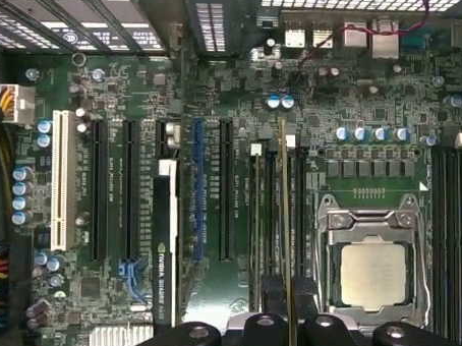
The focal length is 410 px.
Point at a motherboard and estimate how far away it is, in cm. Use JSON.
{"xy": [171, 159], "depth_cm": 20.5}
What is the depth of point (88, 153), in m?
0.257
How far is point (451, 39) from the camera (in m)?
0.256
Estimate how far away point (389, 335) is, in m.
0.106
